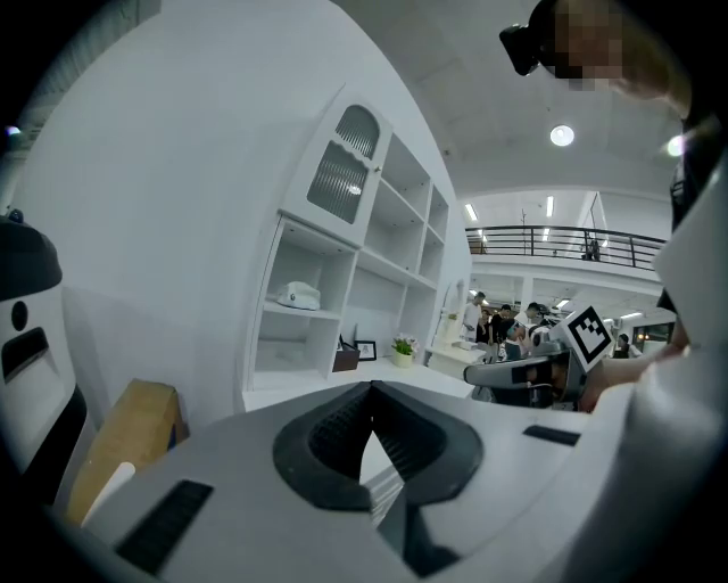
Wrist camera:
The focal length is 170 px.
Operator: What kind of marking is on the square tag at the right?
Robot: A black and white blocky pattern
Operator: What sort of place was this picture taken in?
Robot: A large indoor hall with a balcony
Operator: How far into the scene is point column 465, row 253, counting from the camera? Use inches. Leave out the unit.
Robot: 83.4
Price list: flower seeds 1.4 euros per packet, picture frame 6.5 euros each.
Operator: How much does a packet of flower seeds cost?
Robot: A packet of flower seeds costs 1.4 euros.
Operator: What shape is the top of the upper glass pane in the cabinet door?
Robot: The top of the upper glass pane is curved like an arch.
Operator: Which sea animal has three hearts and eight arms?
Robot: An octopus
